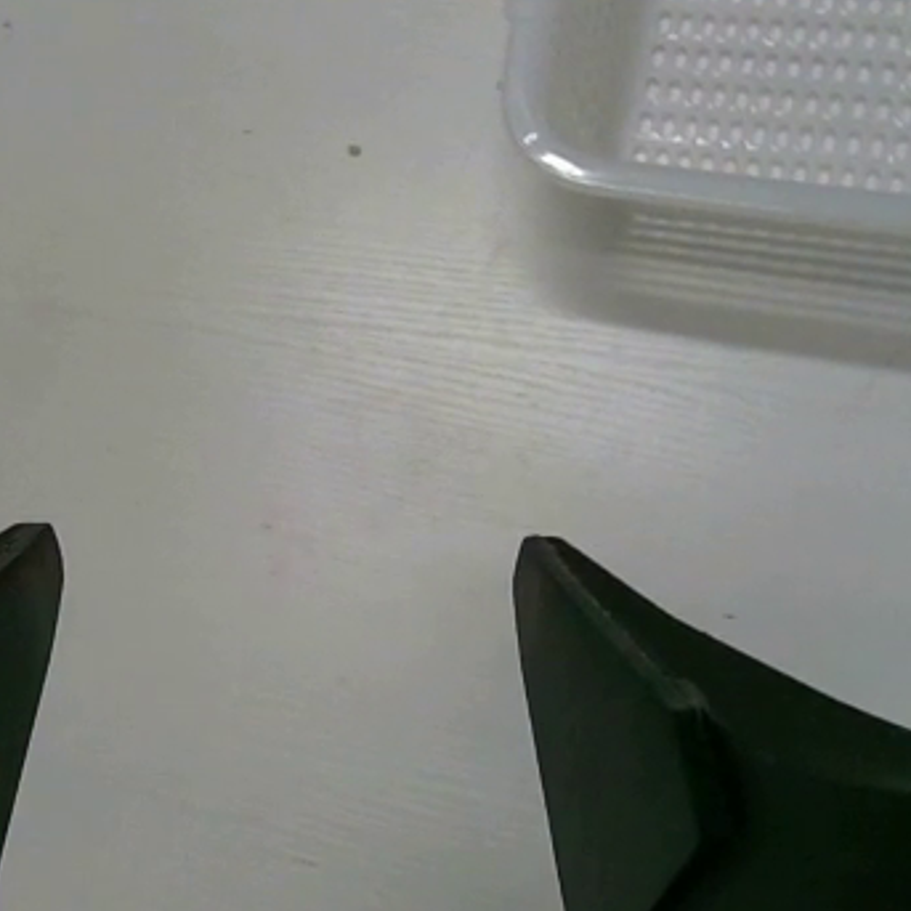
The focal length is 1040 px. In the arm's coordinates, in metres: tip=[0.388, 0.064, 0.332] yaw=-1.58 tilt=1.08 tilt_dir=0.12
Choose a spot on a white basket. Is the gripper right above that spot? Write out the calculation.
White basket: at (885, 14)
Going straight down, the gripper lands at: (492, 607)
Offset right in the image ≈ 0.176 m
Offset up in the image ≈ 0.251 m
Image right, in the arm's axes = (cos(yaw), sin(yaw)) = (cos(-1.58), sin(-1.58)) = (-0.009, -1.000)
Image up, in the arm's axes = (-sin(yaw), cos(yaw)) = (1.000, -0.009)
Move = offset right × image right + offset up × image up = 0.176 × (-0.009, -1.000) + 0.251 × (1.000, -0.009) = (0.249, -0.178) m
Goal = tip + move = (0.388, 0.064) + (0.249, -0.178) = (0.637, -0.114) m
Length of the move = √(0.249² + (-0.178)²) = 0.306 m
Lined up (within 0.02 m)? 0.306 ≥ 0.02, so no
